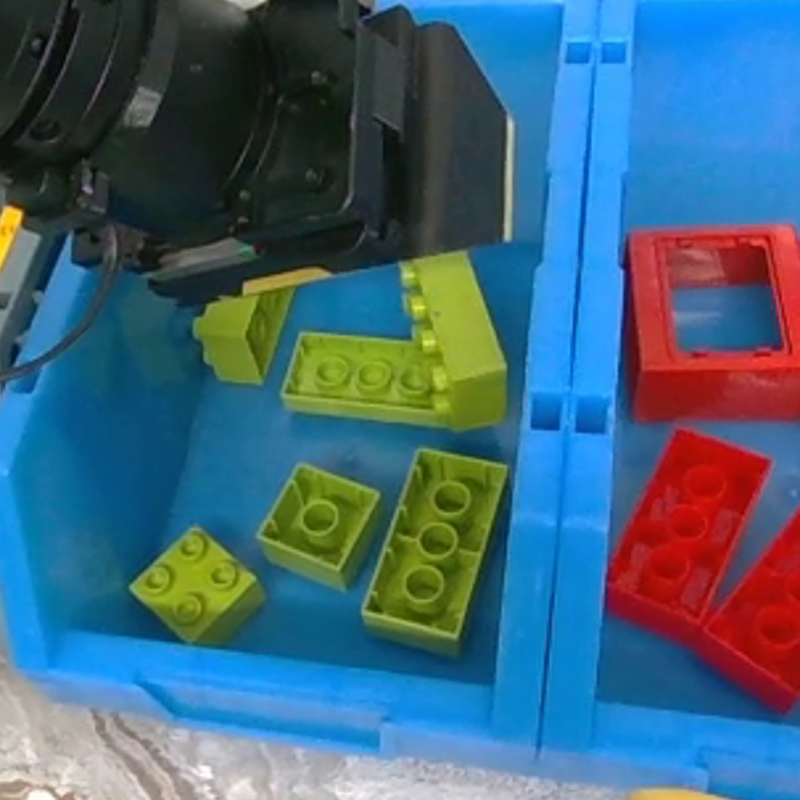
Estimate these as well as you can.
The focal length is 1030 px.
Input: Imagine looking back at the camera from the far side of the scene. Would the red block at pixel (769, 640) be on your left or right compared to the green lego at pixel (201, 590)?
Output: Left.
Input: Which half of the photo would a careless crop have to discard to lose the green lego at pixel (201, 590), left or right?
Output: Left.
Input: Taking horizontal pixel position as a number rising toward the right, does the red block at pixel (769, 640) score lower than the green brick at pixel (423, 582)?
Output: No.
